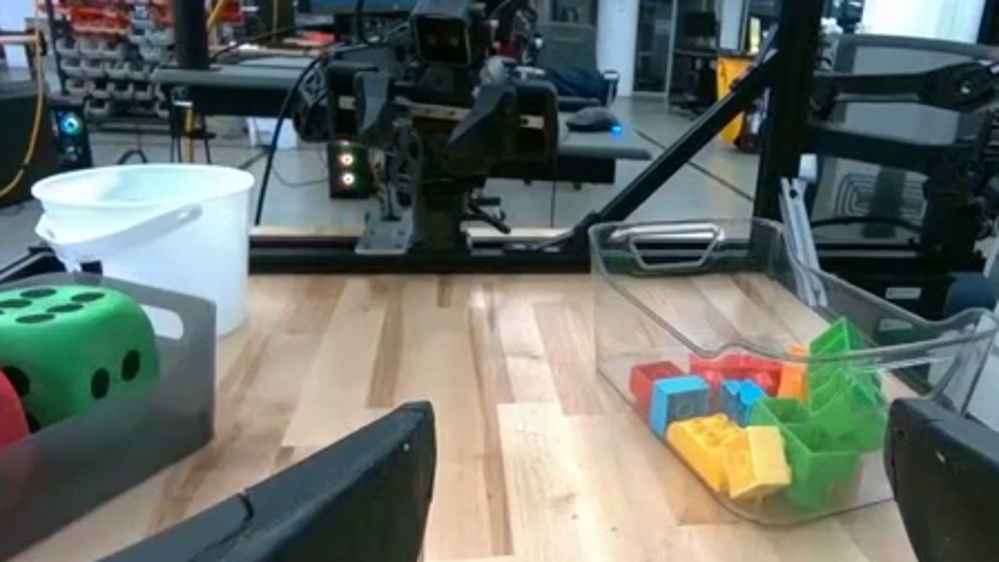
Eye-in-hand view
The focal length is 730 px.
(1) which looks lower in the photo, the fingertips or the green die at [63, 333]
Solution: the fingertips
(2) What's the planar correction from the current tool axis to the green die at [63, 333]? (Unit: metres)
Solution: 0.289 m to the left, then 0.085 m down
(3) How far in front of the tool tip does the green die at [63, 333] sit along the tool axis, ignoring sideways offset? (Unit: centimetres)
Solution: roughly 24.4 cm
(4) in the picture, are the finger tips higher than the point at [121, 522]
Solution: yes
